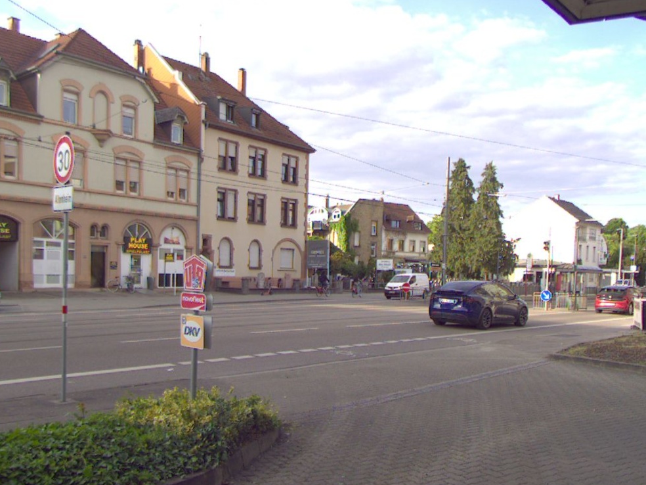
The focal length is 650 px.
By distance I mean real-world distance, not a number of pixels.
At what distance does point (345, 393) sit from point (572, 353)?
20.9ft

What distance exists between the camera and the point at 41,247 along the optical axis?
116 ft

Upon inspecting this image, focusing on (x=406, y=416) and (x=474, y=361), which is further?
(x=474, y=361)

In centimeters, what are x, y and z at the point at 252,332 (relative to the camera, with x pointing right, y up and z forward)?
(-192, -233, 1723)

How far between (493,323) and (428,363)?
36.8 feet

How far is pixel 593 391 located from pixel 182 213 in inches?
1445

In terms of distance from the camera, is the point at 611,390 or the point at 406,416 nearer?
the point at 406,416

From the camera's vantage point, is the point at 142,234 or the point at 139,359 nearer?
the point at 139,359

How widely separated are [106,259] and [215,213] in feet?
31.4

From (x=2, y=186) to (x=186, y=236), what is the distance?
514 inches

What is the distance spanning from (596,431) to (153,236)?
37.3 meters

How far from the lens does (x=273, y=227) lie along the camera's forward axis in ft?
168

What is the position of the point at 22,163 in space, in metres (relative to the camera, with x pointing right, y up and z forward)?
(-16.29, 4.07, 34.43)

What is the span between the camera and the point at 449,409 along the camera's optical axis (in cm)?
825

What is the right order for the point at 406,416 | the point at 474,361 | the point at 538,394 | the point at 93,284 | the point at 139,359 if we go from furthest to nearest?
1. the point at 93,284
2. the point at 474,361
3. the point at 139,359
4. the point at 538,394
5. the point at 406,416

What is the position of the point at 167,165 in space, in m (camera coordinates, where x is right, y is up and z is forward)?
(-10.34, 4.90, 42.86)

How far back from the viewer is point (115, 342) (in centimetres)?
1435

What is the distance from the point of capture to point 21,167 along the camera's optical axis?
34384 millimetres

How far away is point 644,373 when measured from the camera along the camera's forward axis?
11.0 meters

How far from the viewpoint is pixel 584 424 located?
7.31m

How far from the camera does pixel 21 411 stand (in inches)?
285

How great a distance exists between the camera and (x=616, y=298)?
35.5 m

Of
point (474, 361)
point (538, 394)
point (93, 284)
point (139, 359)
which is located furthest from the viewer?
point (93, 284)
